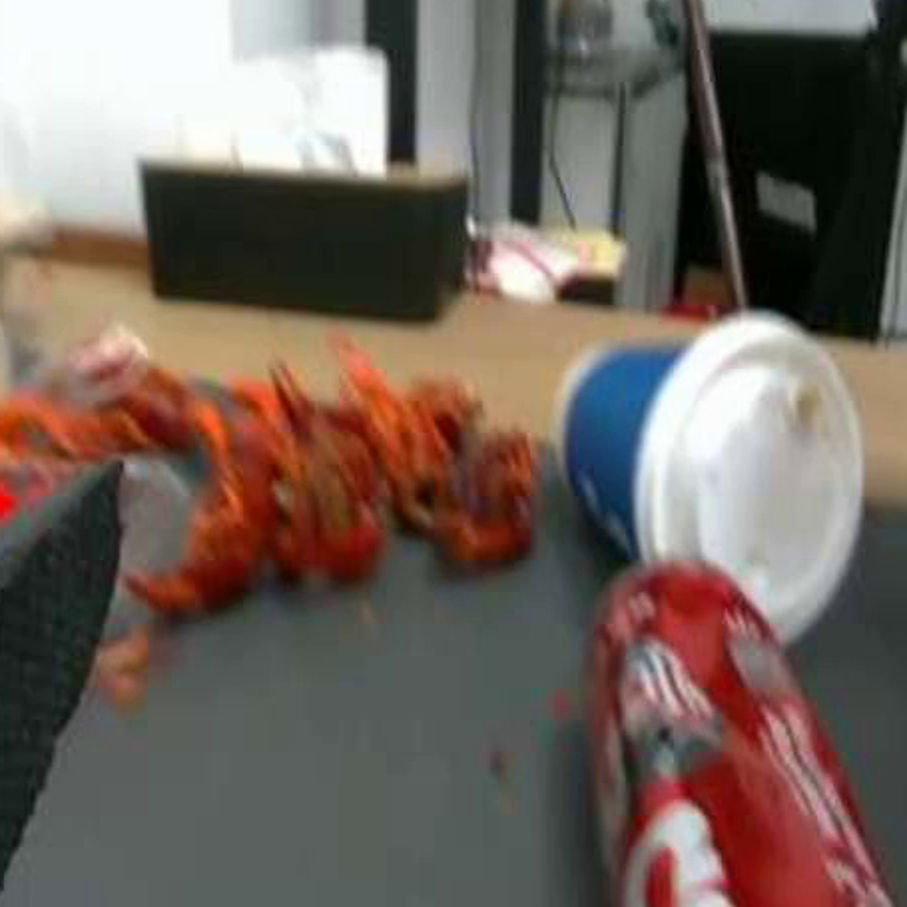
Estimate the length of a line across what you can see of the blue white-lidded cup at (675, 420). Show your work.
Physical span: about 12.7 cm
Edge pixels: (573, 365), (861, 520)
Span in pixels = sqrt((861 - 573)^2 + (520 - 365)^2) = 327 px
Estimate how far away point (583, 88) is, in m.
1.69
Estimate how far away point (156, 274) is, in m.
0.72
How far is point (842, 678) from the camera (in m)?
0.33
